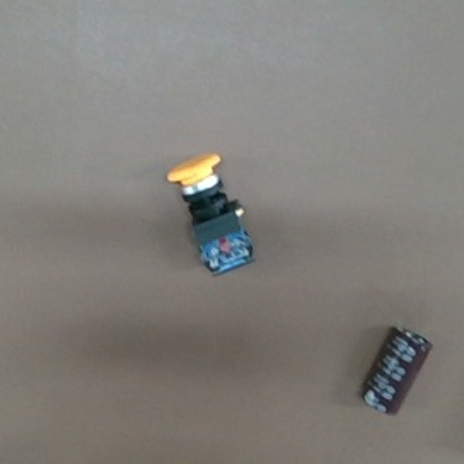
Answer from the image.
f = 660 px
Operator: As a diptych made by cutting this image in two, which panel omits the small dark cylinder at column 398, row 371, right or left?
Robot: left
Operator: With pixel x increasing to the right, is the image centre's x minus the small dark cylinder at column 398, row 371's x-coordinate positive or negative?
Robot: negative
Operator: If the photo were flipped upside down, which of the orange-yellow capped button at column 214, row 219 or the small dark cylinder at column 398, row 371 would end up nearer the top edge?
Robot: the small dark cylinder
